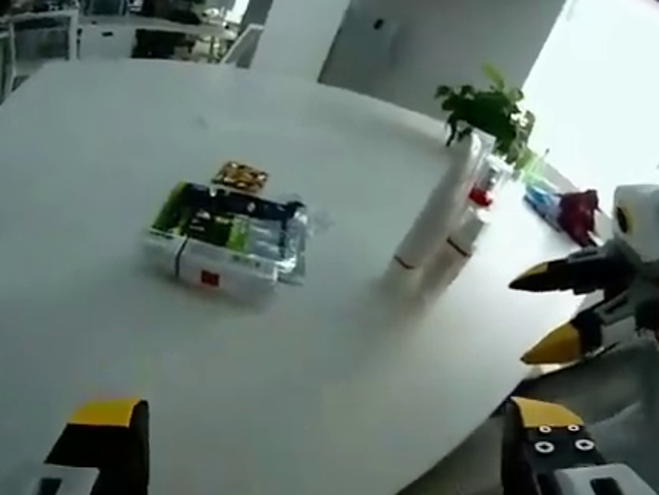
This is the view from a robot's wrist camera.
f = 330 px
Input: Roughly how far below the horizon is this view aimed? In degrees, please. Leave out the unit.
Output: 35
